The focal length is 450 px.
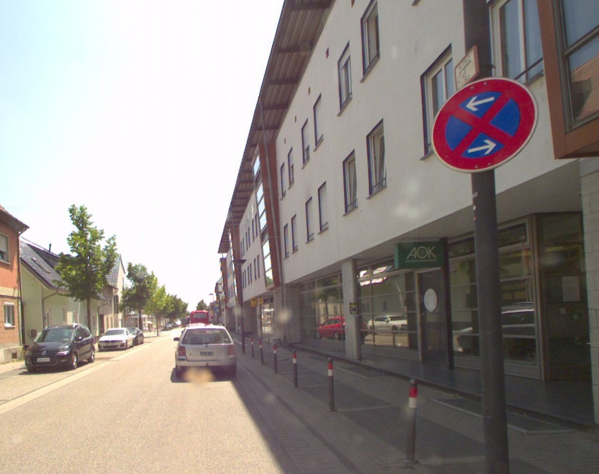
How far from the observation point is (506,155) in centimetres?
344

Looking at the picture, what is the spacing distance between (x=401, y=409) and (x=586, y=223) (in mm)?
3282

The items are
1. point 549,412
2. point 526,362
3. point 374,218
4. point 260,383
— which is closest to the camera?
point 549,412

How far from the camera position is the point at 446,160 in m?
3.58

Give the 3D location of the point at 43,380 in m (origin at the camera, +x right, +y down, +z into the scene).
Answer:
(-7.63, 4.12, 11.69)

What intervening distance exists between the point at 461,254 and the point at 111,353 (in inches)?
758

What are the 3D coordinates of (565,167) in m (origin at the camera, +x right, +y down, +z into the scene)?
(2.98, -0.71, 6.44)

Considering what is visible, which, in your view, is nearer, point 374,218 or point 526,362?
point 526,362

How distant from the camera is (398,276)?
698 inches

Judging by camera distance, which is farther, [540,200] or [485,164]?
[540,200]

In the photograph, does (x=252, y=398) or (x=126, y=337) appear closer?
(x=252, y=398)

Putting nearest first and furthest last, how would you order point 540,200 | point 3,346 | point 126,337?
point 540,200 < point 3,346 < point 126,337

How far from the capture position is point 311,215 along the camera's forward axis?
17187 millimetres

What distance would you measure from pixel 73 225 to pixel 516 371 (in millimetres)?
18504

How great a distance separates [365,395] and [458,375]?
2111 mm

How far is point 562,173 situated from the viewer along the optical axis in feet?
21.9

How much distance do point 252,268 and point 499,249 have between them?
82.5ft

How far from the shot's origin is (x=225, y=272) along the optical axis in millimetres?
61076

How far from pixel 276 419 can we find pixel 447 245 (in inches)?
250

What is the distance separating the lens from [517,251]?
11.3 metres

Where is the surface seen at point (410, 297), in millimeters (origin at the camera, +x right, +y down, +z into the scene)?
(3108, 1859, 14500)

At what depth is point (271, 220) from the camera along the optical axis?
22508 mm

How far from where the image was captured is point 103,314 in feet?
139
